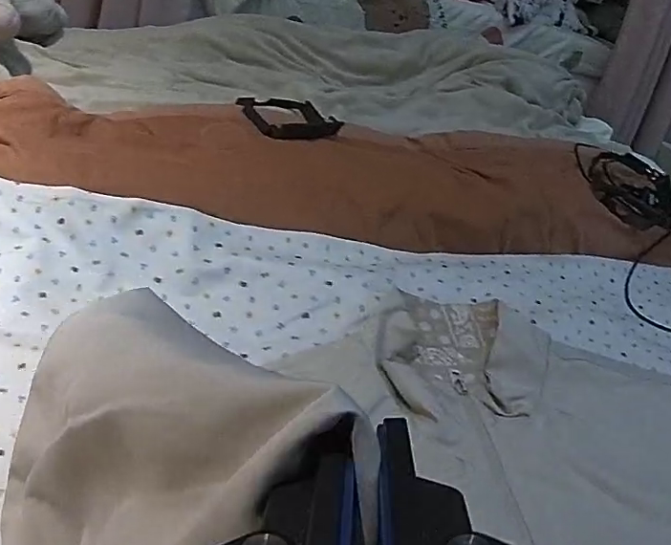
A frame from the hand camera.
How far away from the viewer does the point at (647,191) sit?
~78.5 centimeters
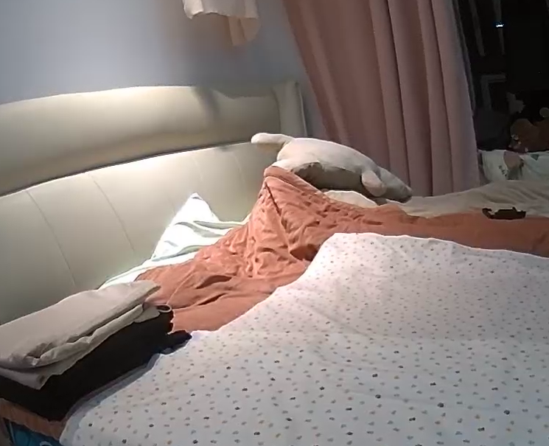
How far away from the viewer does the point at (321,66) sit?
~202.8 centimeters
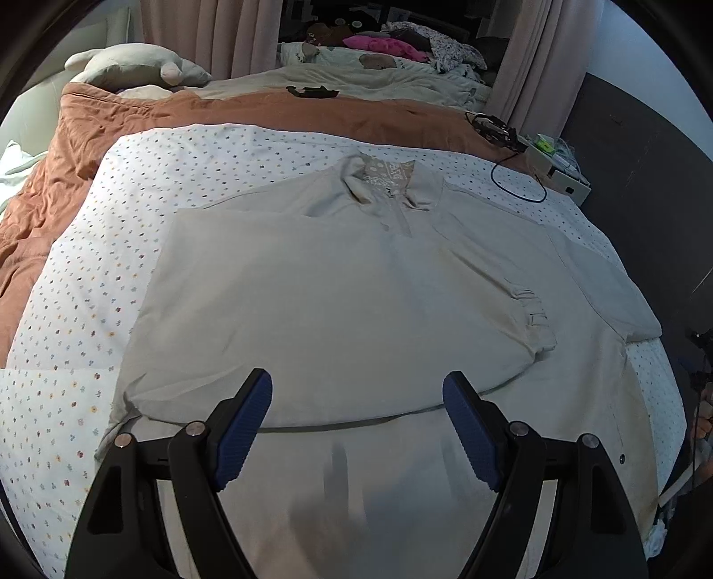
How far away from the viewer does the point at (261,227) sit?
~31.2 centimeters
